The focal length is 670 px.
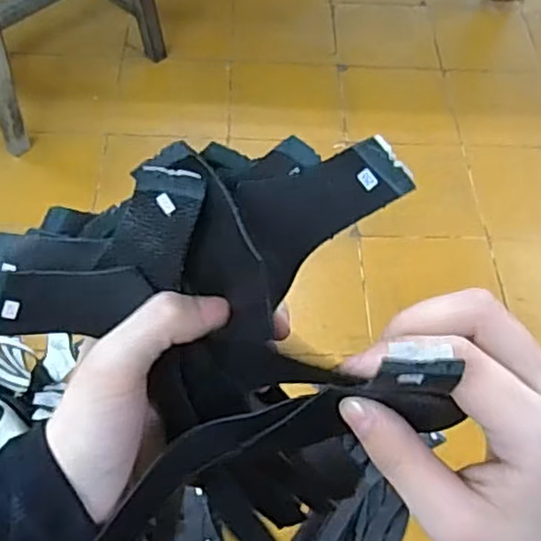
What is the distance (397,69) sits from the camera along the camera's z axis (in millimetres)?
1181

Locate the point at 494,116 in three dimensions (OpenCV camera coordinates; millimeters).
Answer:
(385, -265, 1129)

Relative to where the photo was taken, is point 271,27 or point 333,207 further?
point 271,27

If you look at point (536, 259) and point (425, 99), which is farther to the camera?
point (425, 99)

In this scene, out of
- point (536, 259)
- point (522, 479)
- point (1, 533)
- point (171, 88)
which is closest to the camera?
point (522, 479)

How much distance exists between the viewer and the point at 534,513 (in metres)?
0.228

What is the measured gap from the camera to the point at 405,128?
110.9 cm

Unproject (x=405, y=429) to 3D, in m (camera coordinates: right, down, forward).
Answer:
(0.048, 0.055, 0.239)

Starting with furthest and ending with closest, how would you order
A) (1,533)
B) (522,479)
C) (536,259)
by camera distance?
1. (536,259)
2. (1,533)
3. (522,479)

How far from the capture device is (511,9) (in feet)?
4.280

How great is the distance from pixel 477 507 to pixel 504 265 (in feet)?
2.602

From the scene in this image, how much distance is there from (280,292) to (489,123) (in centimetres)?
96.0

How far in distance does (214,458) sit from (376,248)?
2.396ft

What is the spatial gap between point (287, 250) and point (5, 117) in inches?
32.71

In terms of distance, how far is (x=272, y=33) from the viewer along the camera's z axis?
1.204 meters

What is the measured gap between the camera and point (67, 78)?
1.123 m

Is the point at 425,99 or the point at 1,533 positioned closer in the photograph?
the point at 1,533

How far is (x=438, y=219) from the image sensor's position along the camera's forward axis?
1.017 m

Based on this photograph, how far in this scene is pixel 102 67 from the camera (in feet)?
3.757

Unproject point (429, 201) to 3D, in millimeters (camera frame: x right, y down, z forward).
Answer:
(248, -109, 1033)

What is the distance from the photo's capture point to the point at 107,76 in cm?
113.7

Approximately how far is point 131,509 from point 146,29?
38.43 inches

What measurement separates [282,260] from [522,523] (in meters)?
0.125
